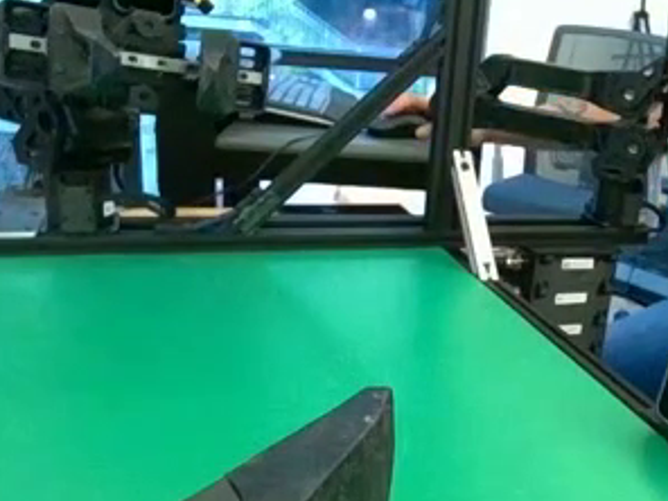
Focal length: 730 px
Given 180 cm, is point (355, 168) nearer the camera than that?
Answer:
yep
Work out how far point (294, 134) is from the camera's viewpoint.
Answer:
110.6 cm
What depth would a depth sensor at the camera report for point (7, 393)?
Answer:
48.9 cm
